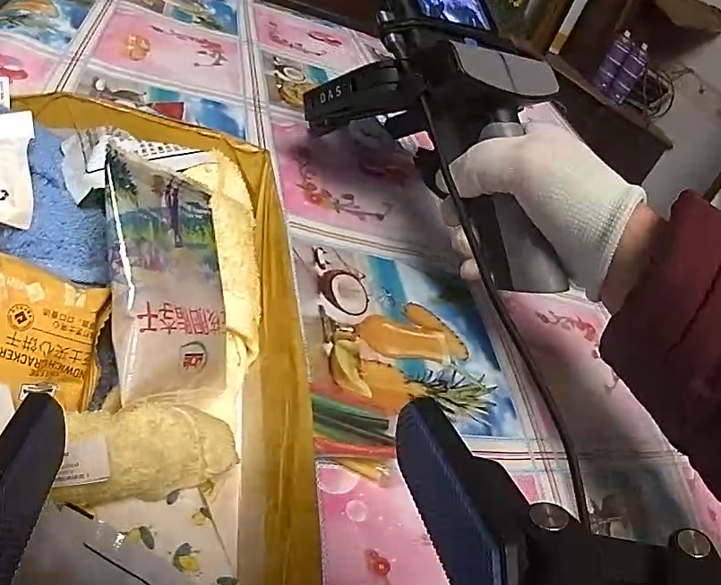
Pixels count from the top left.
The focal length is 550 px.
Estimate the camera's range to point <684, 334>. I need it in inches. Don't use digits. eight inches
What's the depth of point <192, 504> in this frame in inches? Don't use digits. six inches
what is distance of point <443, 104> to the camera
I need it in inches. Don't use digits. eleven inches
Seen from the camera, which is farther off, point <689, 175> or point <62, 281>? point <689, 175>
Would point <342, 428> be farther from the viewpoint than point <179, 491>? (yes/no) yes
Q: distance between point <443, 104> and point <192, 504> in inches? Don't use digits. nine inches
